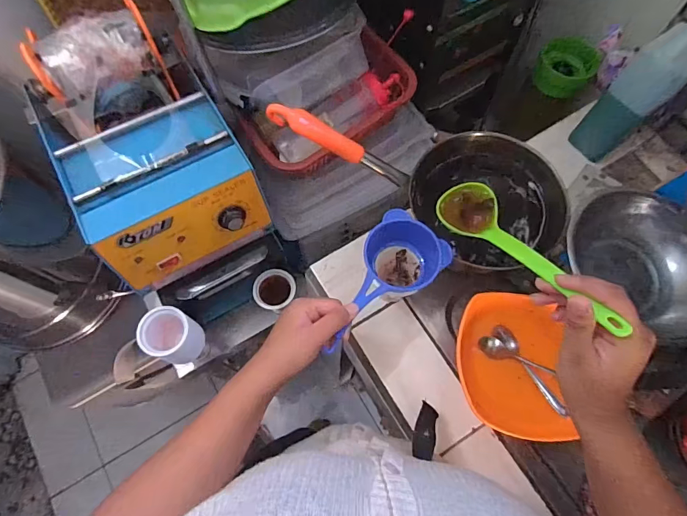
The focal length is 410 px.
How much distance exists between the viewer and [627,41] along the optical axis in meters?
0.65

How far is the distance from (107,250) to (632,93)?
0.70m

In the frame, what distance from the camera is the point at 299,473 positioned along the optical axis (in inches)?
10.88

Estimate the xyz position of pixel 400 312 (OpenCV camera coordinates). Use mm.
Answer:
(78, 75, 574)

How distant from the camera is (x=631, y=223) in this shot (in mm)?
490

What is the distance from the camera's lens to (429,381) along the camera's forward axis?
0.54 m

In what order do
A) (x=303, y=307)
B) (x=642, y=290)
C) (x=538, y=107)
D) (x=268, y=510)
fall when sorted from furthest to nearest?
(x=538, y=107) → (x=642, y=290) → (x=303, y=307) → (x=268, y=510)

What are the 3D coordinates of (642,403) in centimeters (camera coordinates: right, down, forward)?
(39.2, 19.0, 54.2)

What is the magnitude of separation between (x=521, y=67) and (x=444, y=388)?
645 mm

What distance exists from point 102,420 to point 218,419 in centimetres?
122.9

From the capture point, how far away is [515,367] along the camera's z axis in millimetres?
533

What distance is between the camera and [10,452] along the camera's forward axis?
1379mm

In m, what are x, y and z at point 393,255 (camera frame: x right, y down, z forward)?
(0.063, -0.003, 0.514)

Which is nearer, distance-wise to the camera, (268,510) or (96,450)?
(268,510)

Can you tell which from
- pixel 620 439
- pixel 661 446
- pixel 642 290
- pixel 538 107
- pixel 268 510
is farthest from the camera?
pixel 538 107

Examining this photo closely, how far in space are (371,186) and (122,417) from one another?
1218mm

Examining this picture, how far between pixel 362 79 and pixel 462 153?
19.0 cm

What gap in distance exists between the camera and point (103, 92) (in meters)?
0.54

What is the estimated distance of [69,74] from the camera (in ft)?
1.70

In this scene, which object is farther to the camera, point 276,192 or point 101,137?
point 276,192

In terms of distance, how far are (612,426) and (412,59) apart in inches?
21.44

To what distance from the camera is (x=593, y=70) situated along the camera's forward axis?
696 mm

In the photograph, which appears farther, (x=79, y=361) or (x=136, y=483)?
(x=79, y=361)
